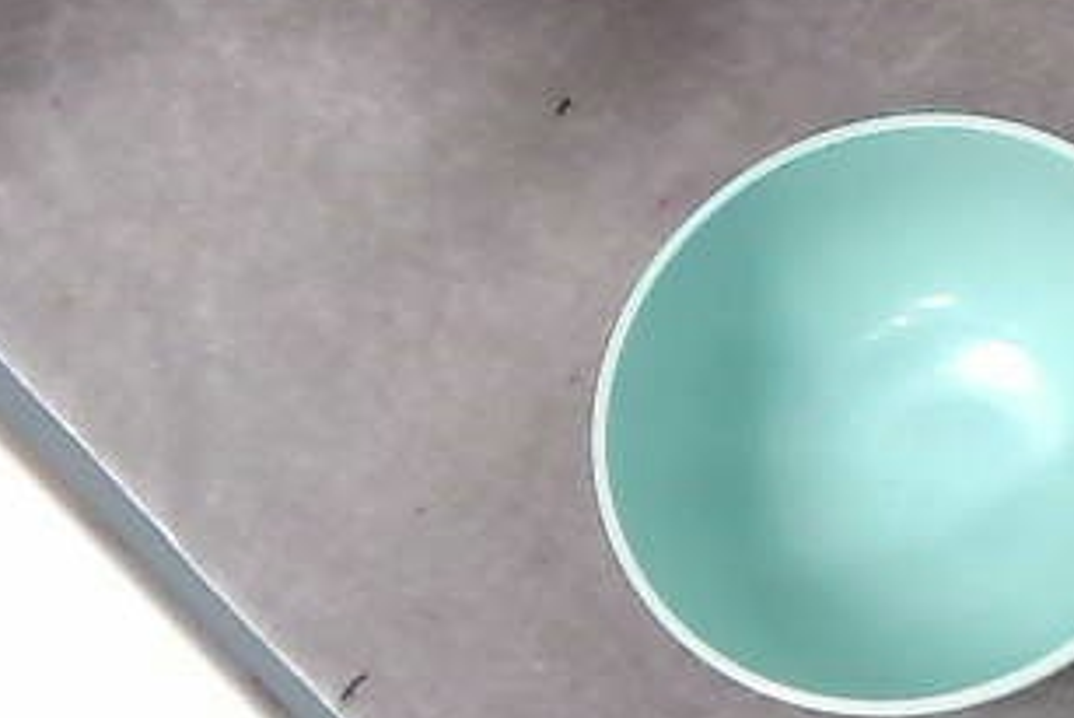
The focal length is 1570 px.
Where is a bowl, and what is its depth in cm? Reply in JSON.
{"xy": [907, 408], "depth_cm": 35.1}
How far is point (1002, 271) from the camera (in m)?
0.333
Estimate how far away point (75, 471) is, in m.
0.431
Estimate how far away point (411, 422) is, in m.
0.397
